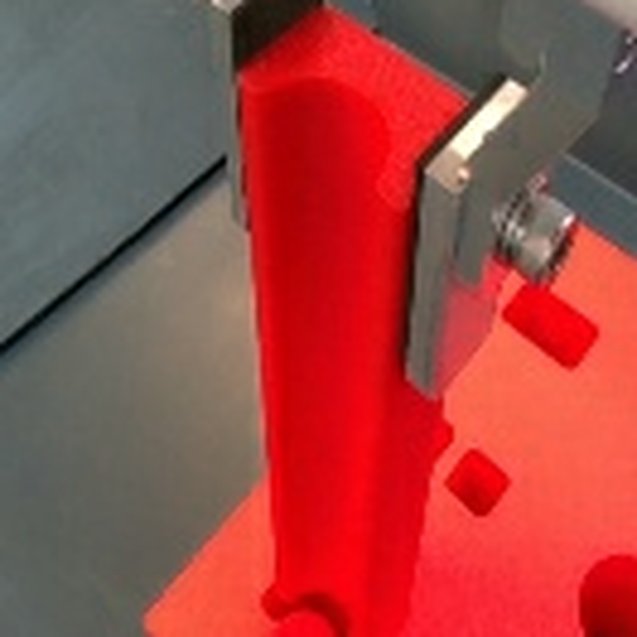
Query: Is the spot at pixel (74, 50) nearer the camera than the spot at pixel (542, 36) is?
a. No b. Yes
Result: a
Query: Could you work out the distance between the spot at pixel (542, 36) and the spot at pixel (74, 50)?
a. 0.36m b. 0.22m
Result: a
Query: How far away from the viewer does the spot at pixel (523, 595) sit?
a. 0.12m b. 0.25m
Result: b
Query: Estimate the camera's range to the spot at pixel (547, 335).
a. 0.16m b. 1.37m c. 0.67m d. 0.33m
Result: d
